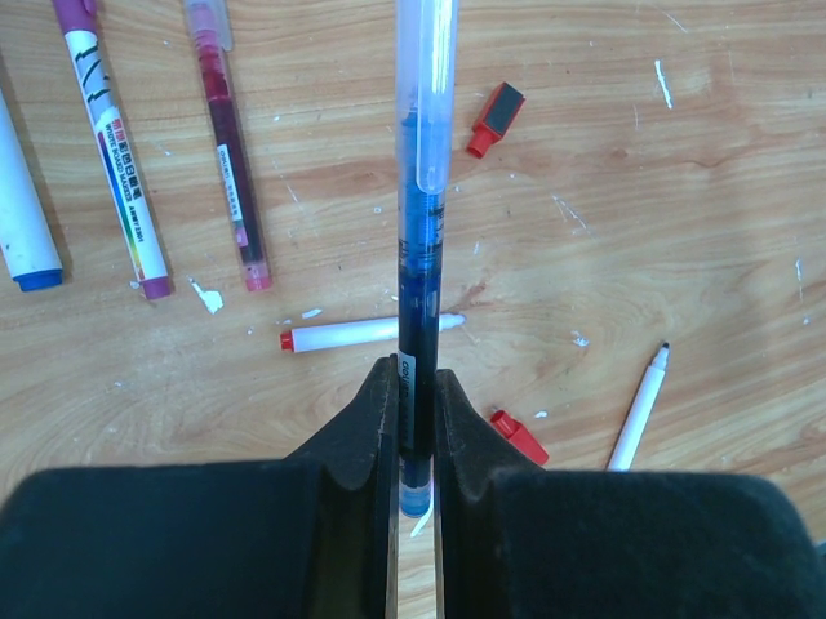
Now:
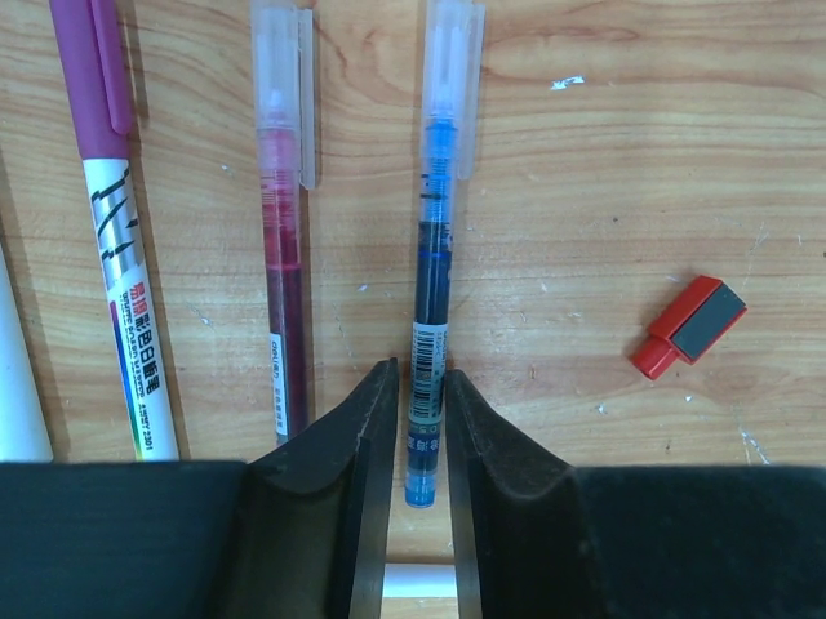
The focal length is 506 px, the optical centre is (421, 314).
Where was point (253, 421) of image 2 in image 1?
[215, 225]
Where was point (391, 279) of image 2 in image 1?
[295, 110]
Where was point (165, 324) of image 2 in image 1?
[138, 158]
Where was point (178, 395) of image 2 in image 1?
[155, 212]
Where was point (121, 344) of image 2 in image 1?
[110, 162]
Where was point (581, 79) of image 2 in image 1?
out of view
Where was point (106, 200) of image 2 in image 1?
[86, 59]
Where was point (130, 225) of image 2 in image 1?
[105, 78]
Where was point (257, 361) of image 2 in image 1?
[211, 179]
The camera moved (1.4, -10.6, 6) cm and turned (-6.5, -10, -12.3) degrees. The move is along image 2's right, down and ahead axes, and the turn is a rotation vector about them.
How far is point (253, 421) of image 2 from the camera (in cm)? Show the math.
In image 1: (215, 225)
Lens distortion: small
With the camera's turn undone = (215, 225) rotated by (6.5, 10, 12.3) degrees = (336, 138)
Disparity in y = 138 - 421 = -283 px
Pixels from centre = 138 - 314 = -176 px
Depth = (focal length · move down - pixels from centre · move ahead) / disparity = (506 · (-10.6) - (-176) · 6) / (-283) = (-5363.6 - (-1056)) / (-283) = -4307.6 / (-283) = 15.2 cm
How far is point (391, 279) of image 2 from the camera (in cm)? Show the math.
In image 1: (295, 110)
Lens distortion: small
With the camera's turn undone = (295, 110) rotated by (6.5, 10, 12.3) degrees = (435, 31)
Disparity in y = 31 - 279 = -248 px
Pixels from centre = 31 - 314 = -283 px
Depth = (focal length · move down - pixels from centre · move ahead) / disparity = (506 · (-10.6) - (-283) · 6) / (-248) = (-5363.6 - (-1698)) / (-248) = -3665.6 / (-248) = 14.8 cm
